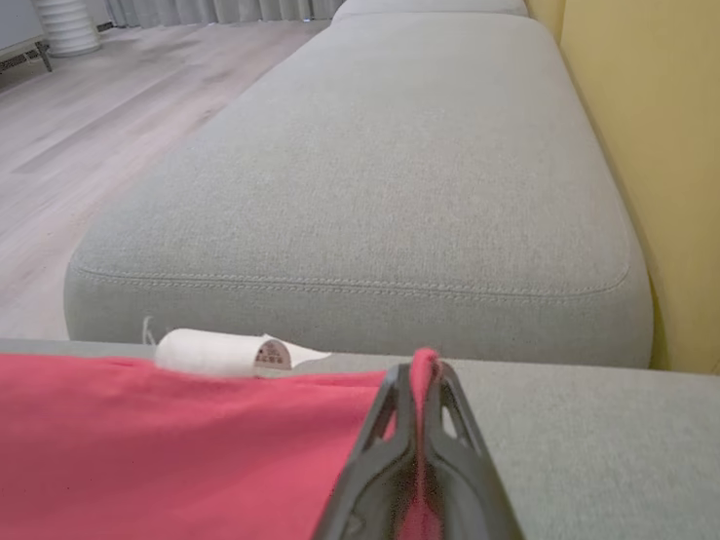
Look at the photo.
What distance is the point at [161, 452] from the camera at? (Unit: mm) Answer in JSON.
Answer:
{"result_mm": 198}
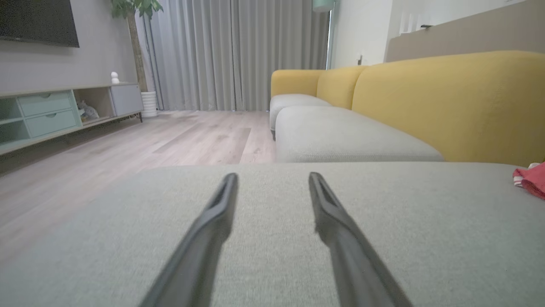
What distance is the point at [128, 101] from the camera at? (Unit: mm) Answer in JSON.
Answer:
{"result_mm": 2346}
